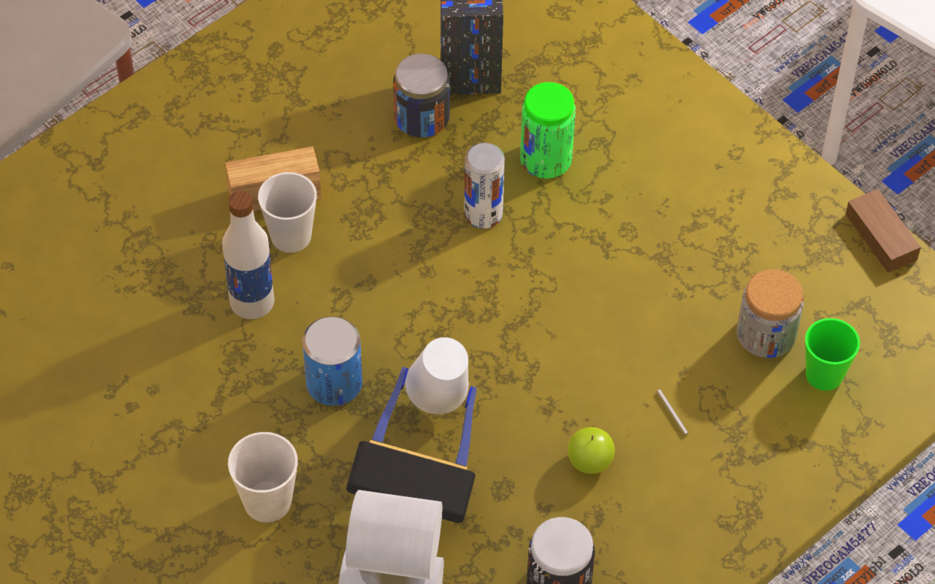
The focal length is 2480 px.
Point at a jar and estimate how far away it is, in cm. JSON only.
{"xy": [421, 95], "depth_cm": 342.3}
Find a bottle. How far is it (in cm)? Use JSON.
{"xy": [247, 260], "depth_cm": 321.8}
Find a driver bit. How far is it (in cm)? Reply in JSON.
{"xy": [672, 412], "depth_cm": 324.8}
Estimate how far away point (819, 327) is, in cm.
324.6
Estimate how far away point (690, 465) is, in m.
3.212
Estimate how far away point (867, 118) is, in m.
4.576
